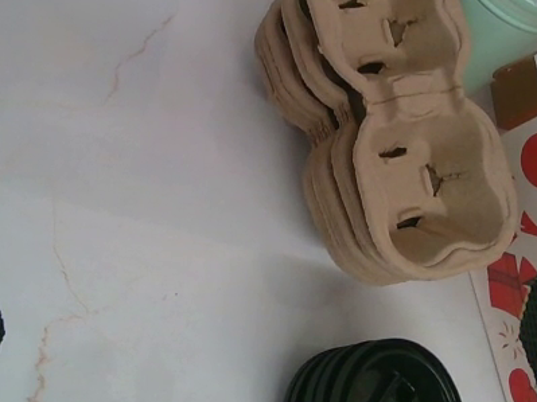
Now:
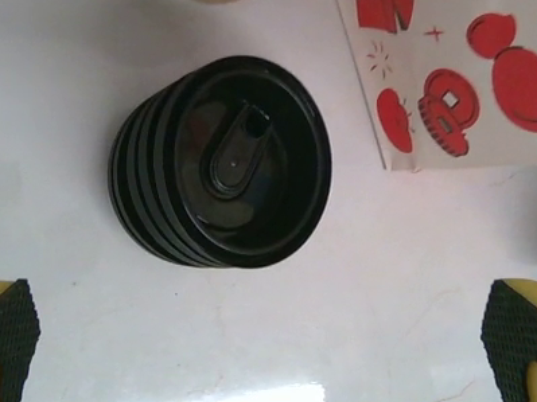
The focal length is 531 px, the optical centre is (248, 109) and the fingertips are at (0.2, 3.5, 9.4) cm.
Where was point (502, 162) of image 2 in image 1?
out of view
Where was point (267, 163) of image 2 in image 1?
out of view
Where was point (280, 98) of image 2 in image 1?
[424, 374]
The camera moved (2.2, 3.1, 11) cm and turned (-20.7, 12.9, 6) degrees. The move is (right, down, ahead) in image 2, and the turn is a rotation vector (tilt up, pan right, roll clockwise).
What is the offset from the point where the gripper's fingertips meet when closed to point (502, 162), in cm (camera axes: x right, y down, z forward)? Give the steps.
Match in image 1: out of view, so can't triangulate
Depth by eye ~ 26.7 cm
Right of the camera = (x - centre x) * depth / focal length = (502 - 248) * 26.7 / 531 = 12.8 cm
Down from the camera = (y - centre y) * depth / focal length = (162 - 109) * 26.7 / 531 = 2.7 cm
From the fingertips = (right, down, depth) - fingertips = (12.8, 2.7, 26.7) - (0.2, 3.5, 9.4) = (12.6, -0.8, 17.3) cm
Between the fingers? no
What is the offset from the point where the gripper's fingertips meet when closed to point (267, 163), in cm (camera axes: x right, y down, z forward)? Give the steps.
Match in image 1: out of view, so can't triangulate
Depth by eye ~ 25.9 cm
Right of the camera = (x - centre x) * depth / focal length = (267 - 248) * 25.9 / 531 = 0.9 cm
Down from the camera = (y - centre y) * depth / focal length = (163 - 109) * 25.9 / 531 = 2.6 cm
From the fingertips = (right, down, depth) - fingertips = (0.9, 2.6, 25.9) - (0.2, 3.5, 9.4) = (0.7, -0.9, 16.5) cm
Between the fingers? no
